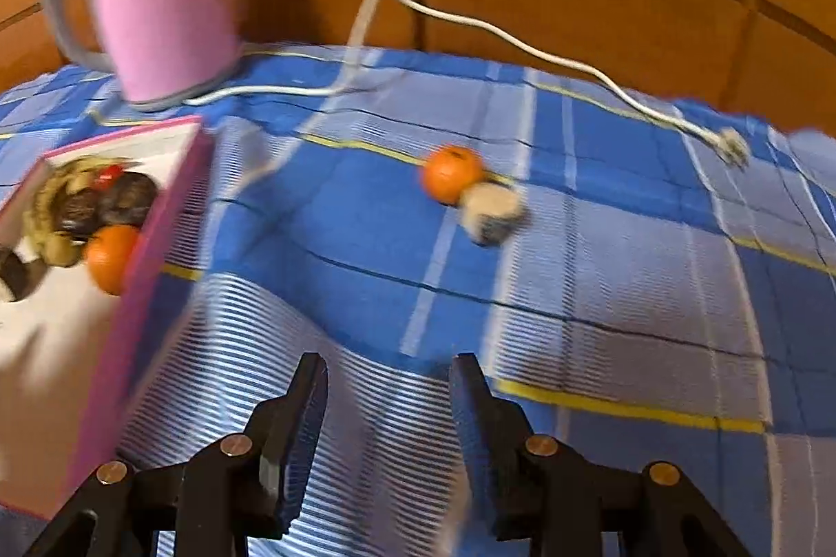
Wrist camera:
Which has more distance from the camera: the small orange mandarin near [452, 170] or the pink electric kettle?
the pink electric kettle
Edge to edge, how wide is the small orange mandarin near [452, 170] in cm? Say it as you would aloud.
four centimetres
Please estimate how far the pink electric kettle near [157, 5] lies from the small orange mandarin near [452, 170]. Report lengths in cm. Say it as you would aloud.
thirty-two centimetres
